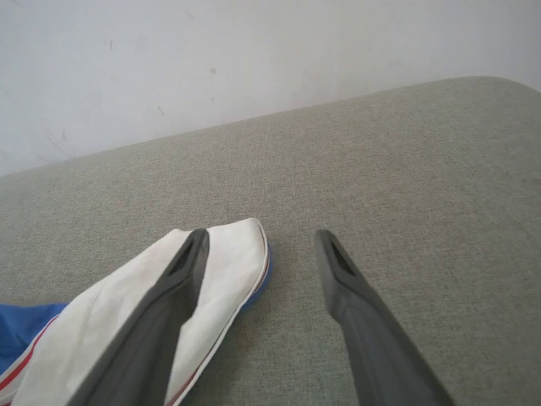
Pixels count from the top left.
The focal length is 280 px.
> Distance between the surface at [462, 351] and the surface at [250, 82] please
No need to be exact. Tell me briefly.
I'd say 47 cm.
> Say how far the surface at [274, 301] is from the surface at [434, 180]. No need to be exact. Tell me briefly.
Just about 17 cm.
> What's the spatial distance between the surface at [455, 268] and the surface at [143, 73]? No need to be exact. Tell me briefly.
I get 53 cm.
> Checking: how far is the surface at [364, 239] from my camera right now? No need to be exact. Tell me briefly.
That's 20 cm.
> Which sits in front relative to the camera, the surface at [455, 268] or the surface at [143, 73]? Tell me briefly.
The nearer one is the surface at [455, 268].
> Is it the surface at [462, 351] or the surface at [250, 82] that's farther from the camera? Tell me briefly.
My answer is the surface at [250, 82].
